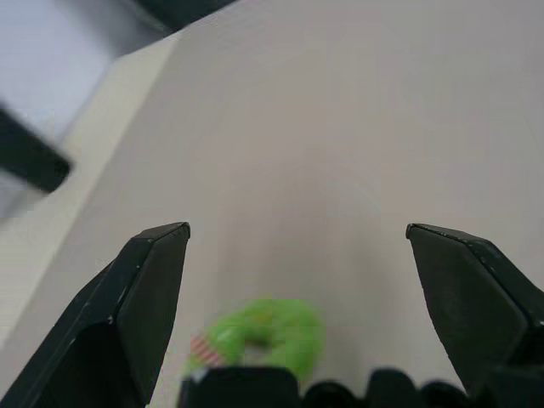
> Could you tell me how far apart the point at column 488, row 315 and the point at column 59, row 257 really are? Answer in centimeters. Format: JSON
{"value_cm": 39}
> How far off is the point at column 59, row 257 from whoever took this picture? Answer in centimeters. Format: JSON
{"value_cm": 35}
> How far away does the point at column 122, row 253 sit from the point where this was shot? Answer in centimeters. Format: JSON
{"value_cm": 7}
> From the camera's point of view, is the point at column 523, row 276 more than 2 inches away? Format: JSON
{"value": true}
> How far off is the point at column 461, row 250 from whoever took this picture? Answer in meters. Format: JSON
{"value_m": 0.08}
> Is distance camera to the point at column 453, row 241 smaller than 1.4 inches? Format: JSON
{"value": false}
